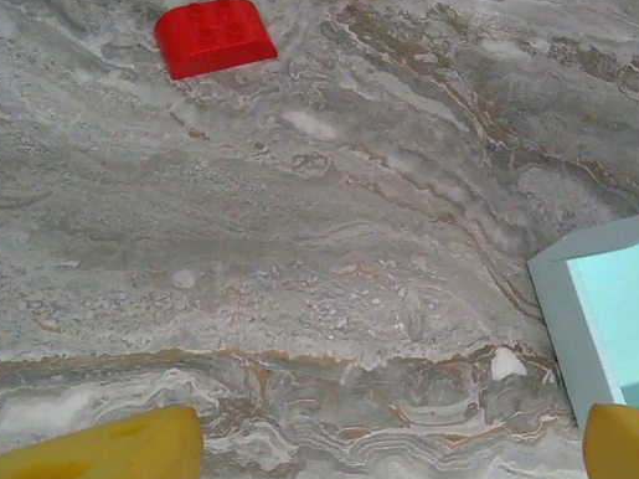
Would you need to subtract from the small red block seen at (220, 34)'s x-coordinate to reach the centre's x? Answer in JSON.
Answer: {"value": "no"}
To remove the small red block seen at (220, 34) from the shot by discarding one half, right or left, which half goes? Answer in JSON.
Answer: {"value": "left"}
